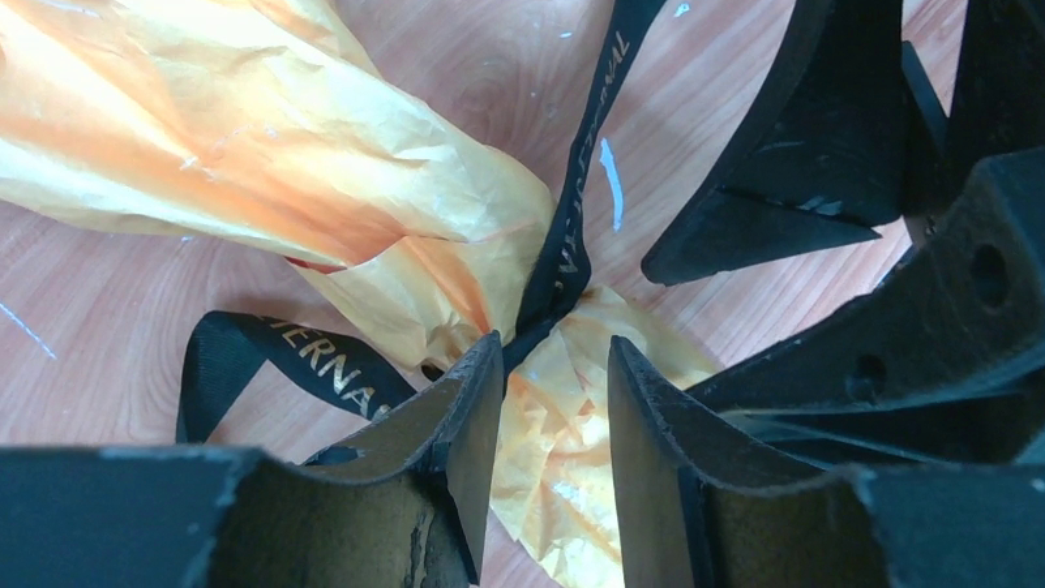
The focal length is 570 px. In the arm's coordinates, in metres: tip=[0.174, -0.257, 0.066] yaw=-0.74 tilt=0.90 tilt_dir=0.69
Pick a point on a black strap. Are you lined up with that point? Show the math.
Black strap: at (238, 340)
Where the gripper would land if it went straight down: (549, 341)
Gap right in the picture ≈ -0.094 m
Gap up in the picture ≈ -0.004 m
Picture right, in the arm's axes = (cos(yaw), sin(yaw)) = (cos(-0.74), sin(-0.74)) = (0.738, -0.674)
Picture up, in the arm's axes = (-sin(yaw), cos(yaw)) = (0.674, 0.738)
Move = gap right · picture right + gap up · picture up = -0.094 · (0.738, -0.674) + (-0.004) · (0.674, 0.738) = (-0.072, 0.060) m
Goal = tip + move = (0.174, -0.257) + (-0.072, 0.060) = (0.102, -0.197) m
Distance to move = √((-0.072)² + 0.060²) = 0.094 m
Lined up (within 0.02 m)? 0.094 ≥ 0.02, so no
